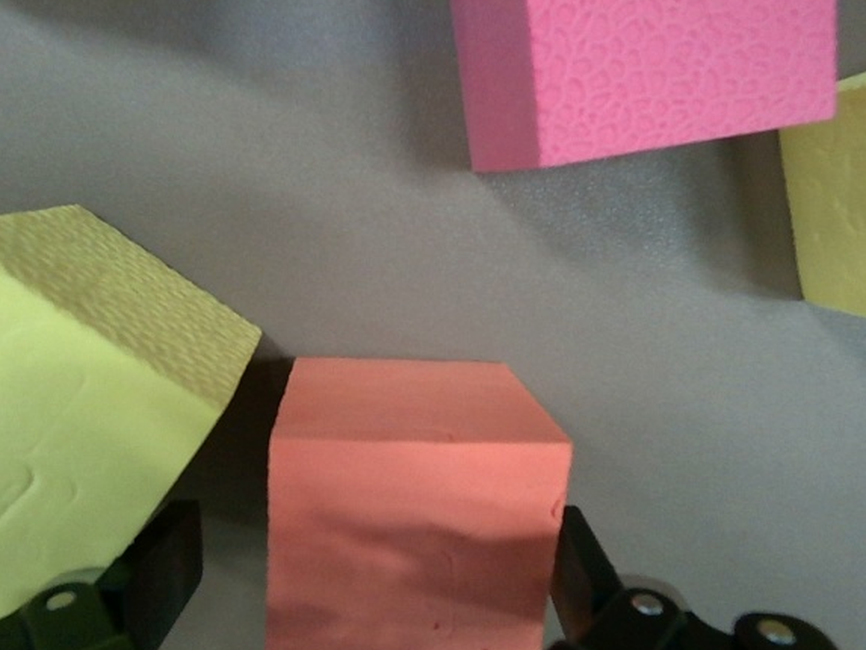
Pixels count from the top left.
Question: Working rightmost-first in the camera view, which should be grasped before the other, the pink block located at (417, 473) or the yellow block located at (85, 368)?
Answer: the pink block

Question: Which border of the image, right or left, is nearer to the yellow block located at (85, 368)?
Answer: left

